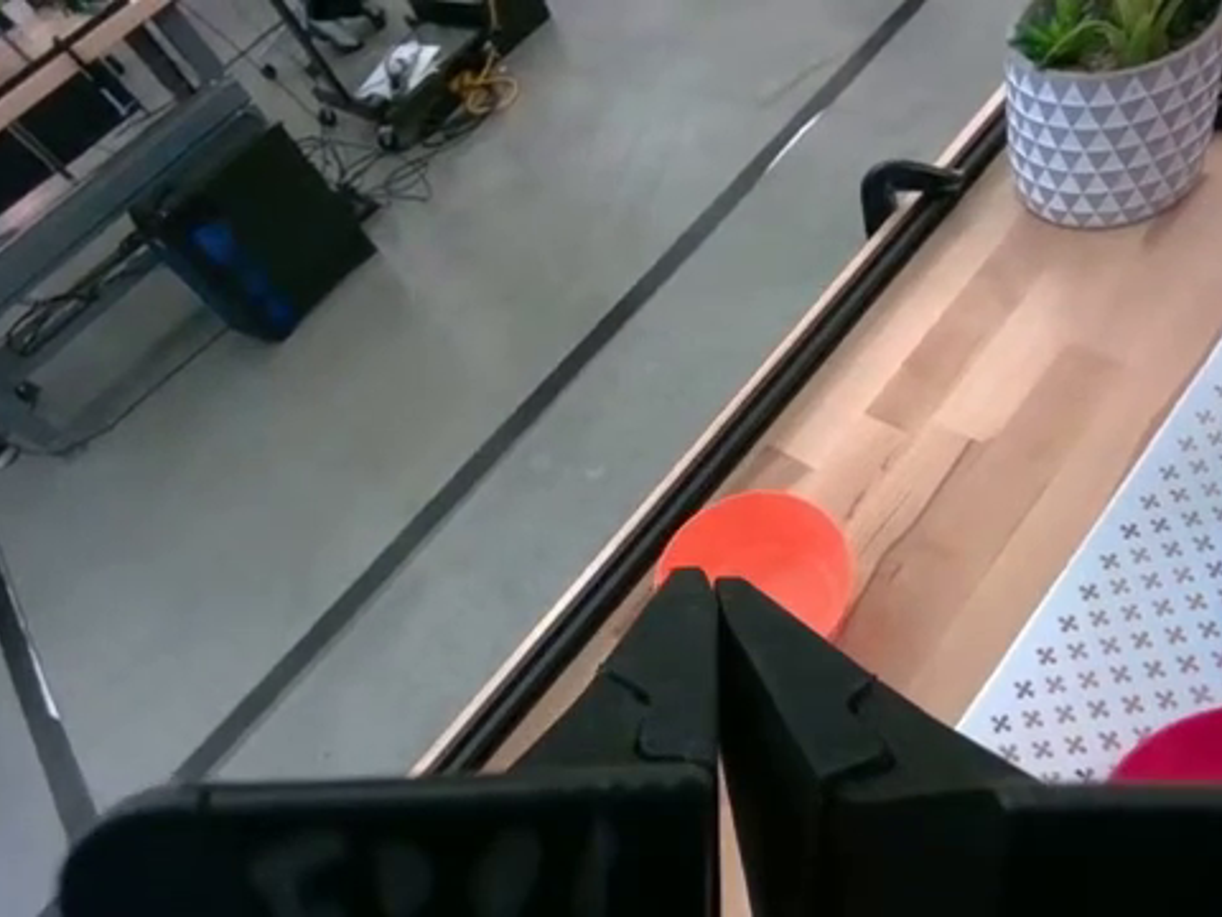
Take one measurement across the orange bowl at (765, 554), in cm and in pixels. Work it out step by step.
True size: about 11.2 cm
Edges: (684, 525), (856, 579)
Apparent size = sqrt((856 - 684)^2 + (579 - 525)^2) = 180 px
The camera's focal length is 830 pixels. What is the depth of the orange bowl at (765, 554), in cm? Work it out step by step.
Distance = focal length * true size / apparent size = 830 * 11.2 / 180 = 51.6 cm
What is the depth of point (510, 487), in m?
1.86
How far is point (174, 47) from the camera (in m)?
2.42
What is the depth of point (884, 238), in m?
0.65
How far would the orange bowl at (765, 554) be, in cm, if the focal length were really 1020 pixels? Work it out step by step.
Distance = focal length * true size / apparent size = 1020 * 11.2 / 180 = 63.5 cm
